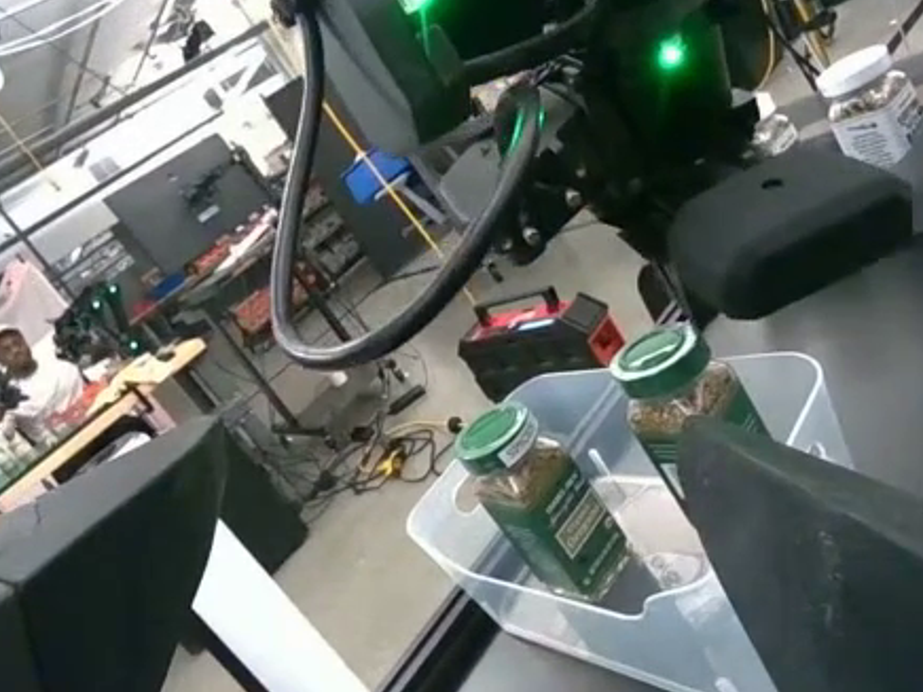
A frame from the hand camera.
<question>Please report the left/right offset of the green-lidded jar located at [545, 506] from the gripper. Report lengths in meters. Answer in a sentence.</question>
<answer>Centering the tool tip on the green-lidded jar located at [545, 506] calls for a sideways translation of 0.065 m to the right.</answer>
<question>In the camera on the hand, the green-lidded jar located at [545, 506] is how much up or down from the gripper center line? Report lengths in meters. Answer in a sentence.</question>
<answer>In the eye-in-hand camera, the up/down gap between the gripper's aim and the green-lidded jar located at [545, 506] is 0.148 m down.</answer>
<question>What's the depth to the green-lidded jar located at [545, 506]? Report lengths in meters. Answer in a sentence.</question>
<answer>Along the camera's viewing axis, the green-lidded jar located at [545, 506] is 0.343 m out.</answer>
